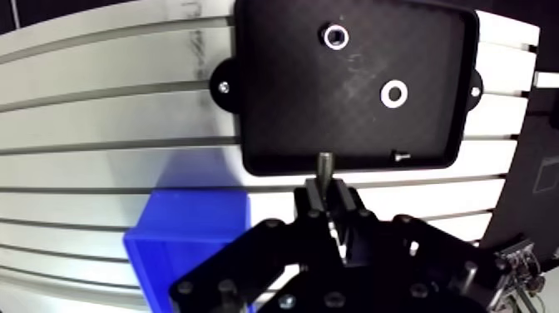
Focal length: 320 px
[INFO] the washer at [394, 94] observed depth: 24.7cm
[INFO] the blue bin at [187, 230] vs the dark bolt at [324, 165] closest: the dark bolt
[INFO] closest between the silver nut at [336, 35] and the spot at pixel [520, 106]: the silver nut at [336, 35]
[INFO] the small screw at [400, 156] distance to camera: 27.0cm
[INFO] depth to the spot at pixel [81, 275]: 35.4cm
